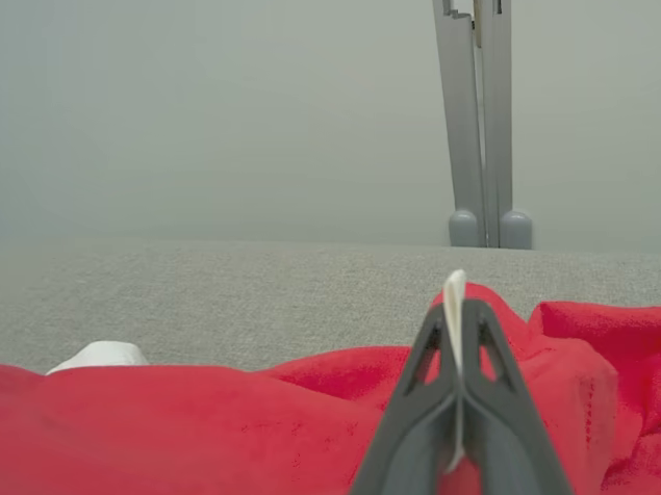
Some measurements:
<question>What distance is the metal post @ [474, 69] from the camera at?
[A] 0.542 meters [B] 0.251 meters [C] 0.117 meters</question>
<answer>A</answer>
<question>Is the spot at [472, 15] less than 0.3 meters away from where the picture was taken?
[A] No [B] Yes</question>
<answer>A</answer>
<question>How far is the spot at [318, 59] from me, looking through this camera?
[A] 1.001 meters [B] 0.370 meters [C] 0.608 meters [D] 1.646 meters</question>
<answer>C</answer>
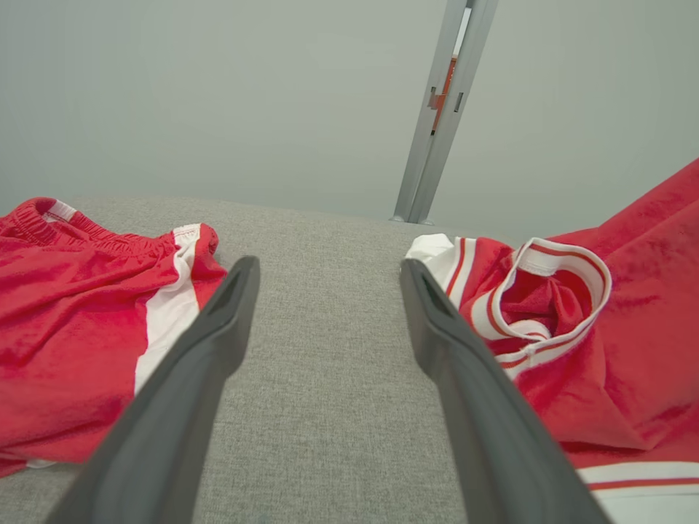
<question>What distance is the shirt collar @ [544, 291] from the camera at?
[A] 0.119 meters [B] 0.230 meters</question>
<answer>B</answer>
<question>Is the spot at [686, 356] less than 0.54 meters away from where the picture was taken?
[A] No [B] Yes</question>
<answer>B</answer>
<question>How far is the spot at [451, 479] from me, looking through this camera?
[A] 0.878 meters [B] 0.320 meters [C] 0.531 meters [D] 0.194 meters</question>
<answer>D</answer>
